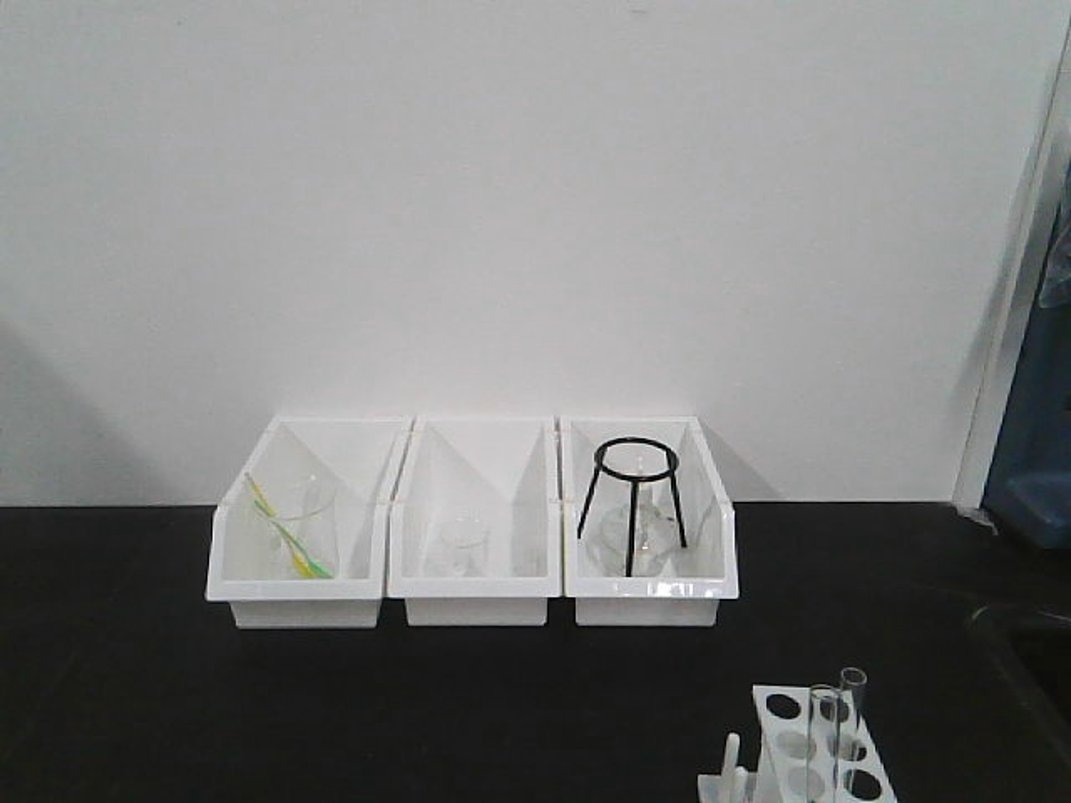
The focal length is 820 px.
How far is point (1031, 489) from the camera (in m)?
0.898
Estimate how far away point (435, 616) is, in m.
0.764
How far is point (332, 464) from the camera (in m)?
0.922
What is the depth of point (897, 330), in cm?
88.7
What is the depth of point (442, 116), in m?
0.786
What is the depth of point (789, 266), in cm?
85.0
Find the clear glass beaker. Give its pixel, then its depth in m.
(300, 502), 0.928 m
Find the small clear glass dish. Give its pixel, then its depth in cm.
(461, 547), 85.4 cm
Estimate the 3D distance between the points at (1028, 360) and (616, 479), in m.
0.446
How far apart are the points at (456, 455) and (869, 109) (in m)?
0.549
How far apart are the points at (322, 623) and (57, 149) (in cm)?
52.1
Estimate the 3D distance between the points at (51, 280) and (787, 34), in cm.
76.7
